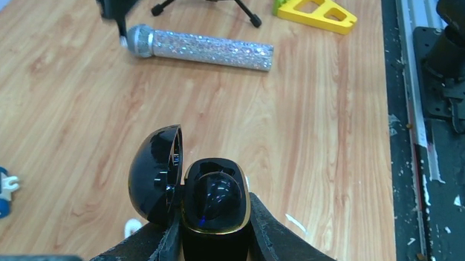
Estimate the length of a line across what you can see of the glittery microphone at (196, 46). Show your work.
Physical size ~ 22.3 cm
Endpoints: (127, 39), (272, 55)
Apparent size = sqrt((272 - 127)**2 + (55 - 39)**2) = 146 px
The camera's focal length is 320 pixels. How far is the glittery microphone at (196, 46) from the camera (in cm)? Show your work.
Distance = focal length * physical size / apparent size = 320 * 22.3 / 146 = 48.9 cm
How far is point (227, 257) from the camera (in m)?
0.10
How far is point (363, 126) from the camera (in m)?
0.45
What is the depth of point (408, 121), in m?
0.47
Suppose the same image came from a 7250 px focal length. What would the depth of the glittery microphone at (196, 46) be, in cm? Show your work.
Distance = focal length * physical size / apparent size = 7250 * 22.3 / 146 = 1107.4 cm
